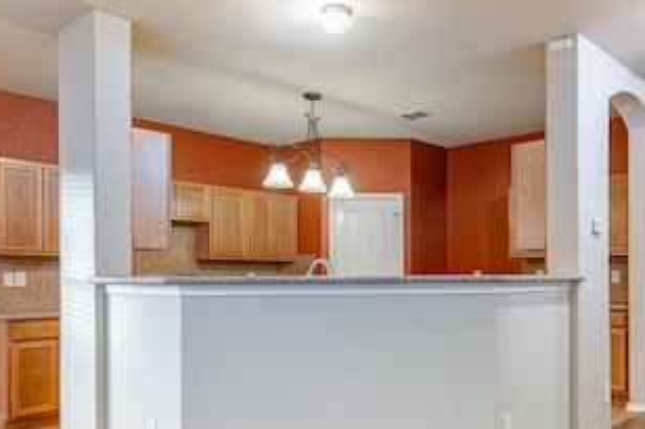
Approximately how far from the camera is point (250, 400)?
2982 mm

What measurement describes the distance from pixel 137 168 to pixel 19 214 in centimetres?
150

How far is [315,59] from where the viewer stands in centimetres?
461

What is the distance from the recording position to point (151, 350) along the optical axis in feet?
10.6

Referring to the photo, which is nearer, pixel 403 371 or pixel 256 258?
pixel 403 371

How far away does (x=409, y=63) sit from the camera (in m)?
4.65

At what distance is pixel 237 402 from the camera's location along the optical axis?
298cm

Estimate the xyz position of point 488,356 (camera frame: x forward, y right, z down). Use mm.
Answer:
(3018, 861, 739)

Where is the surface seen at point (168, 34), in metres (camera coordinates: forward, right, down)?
(4.19, -0.95, -1.11)

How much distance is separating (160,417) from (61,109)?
81.3 inches

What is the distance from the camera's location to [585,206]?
3.91m

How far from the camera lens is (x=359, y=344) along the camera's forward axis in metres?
3.01

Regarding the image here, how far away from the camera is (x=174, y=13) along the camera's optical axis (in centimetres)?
386

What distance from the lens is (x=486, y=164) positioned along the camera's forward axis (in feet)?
23.7

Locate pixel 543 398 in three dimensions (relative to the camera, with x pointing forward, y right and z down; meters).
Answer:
(3.44, 1.32, 1.10)

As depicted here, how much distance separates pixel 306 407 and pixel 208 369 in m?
0.52

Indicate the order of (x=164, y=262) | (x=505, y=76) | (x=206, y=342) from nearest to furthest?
(x=206, y=342)
(x=505, y=76)
(x=164, y=262)

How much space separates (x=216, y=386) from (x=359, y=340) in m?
0.74

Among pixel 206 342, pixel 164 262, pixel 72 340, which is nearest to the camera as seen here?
pixel 206 342

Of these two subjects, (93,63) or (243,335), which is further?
(93,63)

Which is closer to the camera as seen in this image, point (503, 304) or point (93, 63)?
point (503, 304)

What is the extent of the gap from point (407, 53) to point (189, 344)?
8.49ft

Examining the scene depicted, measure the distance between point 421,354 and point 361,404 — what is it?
1.31ft
